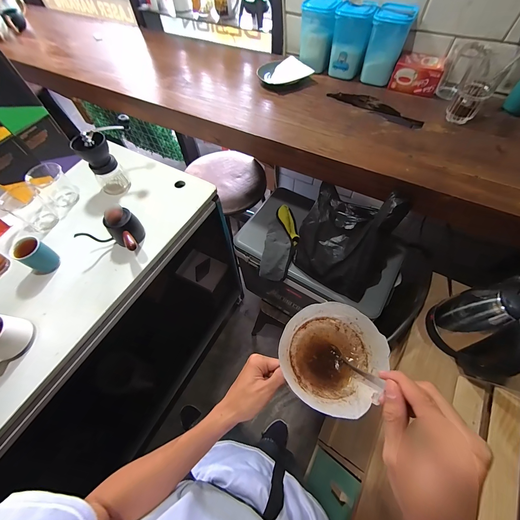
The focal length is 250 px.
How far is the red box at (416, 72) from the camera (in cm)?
69.0
